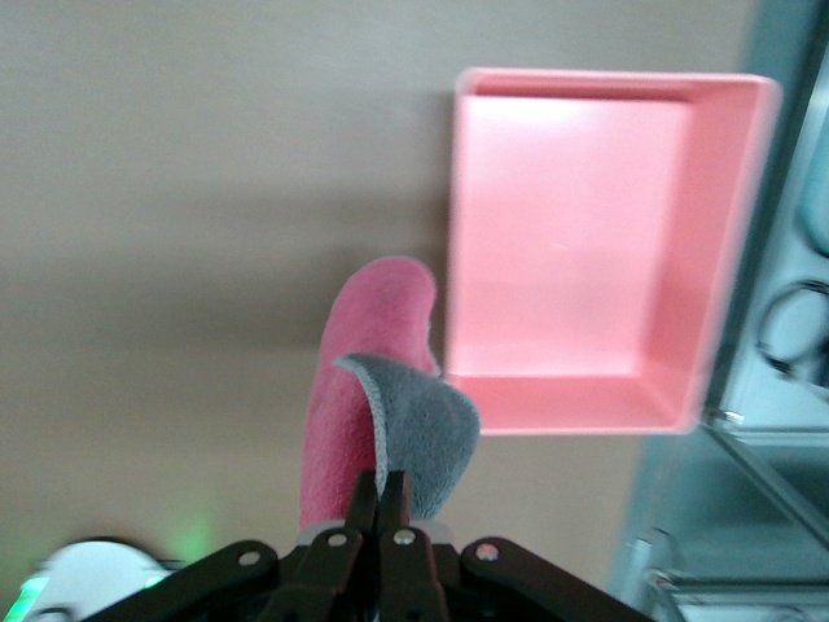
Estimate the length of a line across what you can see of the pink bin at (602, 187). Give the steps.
Real size ~ 32.6 cm
Edges: (604, 432), (618, 72)
Size in pixels = sqrt((618 - 604)**2 + (432 - 72)**2) = 360 px
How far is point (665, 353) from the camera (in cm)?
52.1
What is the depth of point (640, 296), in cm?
55.0
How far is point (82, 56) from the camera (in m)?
0.443
